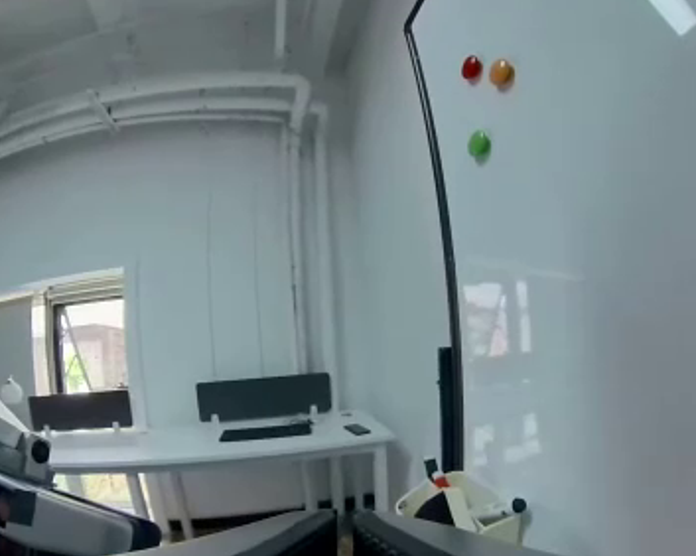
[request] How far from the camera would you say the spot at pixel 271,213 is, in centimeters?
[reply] 204.1 centimeters
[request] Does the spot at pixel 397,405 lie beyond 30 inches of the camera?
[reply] yes
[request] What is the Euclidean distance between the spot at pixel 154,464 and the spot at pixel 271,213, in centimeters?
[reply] 163.8 centimeters
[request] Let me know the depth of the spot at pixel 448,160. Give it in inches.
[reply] 15.5 inches
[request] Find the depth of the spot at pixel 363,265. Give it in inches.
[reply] 78.4 inches
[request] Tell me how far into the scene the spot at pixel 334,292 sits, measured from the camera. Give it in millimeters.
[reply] 1986 millimeters
